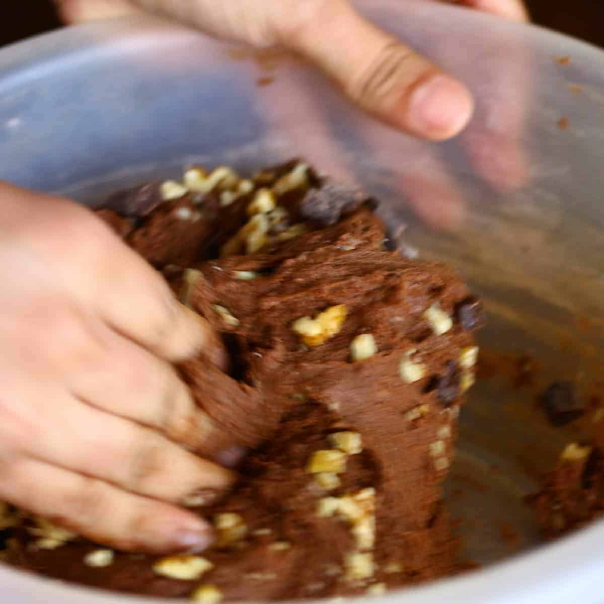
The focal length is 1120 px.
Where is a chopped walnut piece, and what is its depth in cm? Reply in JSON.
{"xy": [182, 567], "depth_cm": 28.5}
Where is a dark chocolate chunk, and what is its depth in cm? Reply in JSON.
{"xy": [329, 203], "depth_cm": 35.4}
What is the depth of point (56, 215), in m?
0.28
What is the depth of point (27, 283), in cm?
27.2
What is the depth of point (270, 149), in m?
0.40
